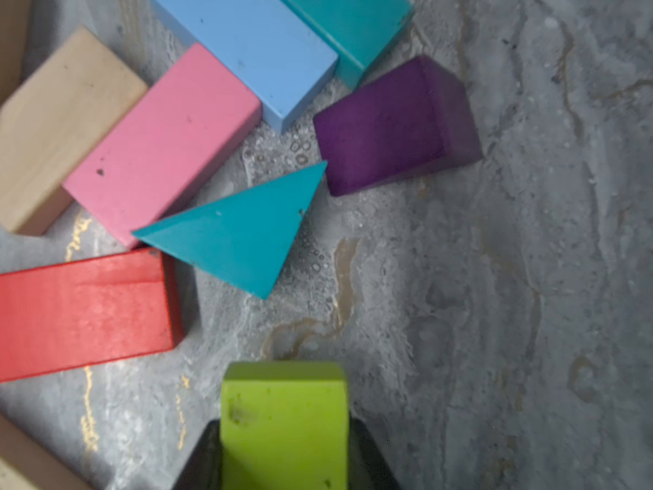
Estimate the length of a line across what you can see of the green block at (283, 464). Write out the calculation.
Physical size ≈ 2.7 cm
Edge pixels: (222, 464), (347, 464)
Size in the image = 347 − 222 = 125 px
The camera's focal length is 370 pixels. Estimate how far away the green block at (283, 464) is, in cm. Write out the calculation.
Distance = focal length × physical size / size in the image = 370 × 2.7 / 125 = 8.0 cm
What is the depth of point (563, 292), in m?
0.134
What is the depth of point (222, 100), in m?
0.116
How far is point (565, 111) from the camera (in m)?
0.141
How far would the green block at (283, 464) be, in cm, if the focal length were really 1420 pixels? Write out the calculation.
Distance = focal length × physical size / size in the image = 1420 × 2.7 / 125 = 30.7 cm
